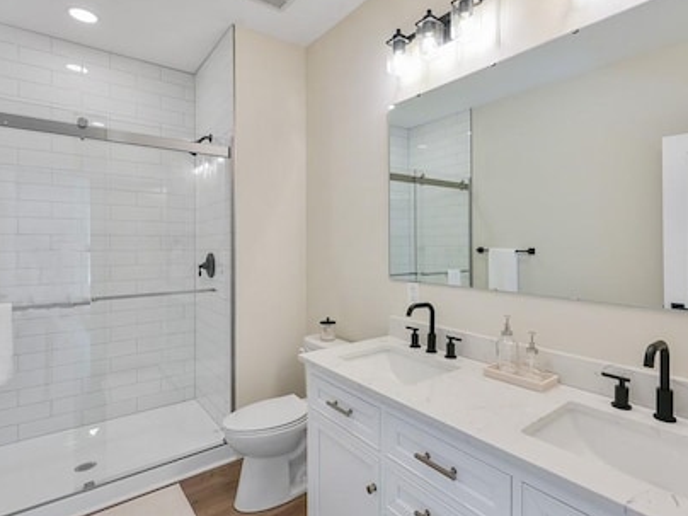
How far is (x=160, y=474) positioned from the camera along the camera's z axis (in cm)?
225

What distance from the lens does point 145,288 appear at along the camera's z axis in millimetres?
2942

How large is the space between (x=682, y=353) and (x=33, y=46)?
12.5 ft

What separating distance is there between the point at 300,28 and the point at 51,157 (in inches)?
66.6

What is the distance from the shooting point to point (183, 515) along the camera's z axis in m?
1.97

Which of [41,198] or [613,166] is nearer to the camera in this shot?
[613,166]

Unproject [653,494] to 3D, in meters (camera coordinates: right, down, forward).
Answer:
(0.60, 0.45, 0.73)

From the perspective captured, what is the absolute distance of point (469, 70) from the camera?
1.61 m

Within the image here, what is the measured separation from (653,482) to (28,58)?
383 cm

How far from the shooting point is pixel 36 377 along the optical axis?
2.49 meters

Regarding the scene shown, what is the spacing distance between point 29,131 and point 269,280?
61.0 inches

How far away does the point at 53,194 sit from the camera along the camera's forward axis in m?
2.42

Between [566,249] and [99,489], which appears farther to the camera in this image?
[99,489]

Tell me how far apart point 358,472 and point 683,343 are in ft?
3.62

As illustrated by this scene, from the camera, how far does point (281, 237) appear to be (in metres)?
2.68

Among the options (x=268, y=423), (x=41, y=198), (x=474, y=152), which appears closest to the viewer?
(x=474, y=152)

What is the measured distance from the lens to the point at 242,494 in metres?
2.01

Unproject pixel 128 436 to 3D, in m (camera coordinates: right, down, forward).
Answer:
(-1.35, 1.13, 2.56)

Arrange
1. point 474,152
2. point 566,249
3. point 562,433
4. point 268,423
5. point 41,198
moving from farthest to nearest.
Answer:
point 41,198 → point 268,423 → point 474,152 → point 566,249 → point 562,433

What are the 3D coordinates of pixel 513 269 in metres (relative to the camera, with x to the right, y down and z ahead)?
(0.66, 0.05, 1.49)

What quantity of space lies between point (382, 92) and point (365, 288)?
106 cm

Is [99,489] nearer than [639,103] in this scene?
No

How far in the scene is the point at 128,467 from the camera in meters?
2.24
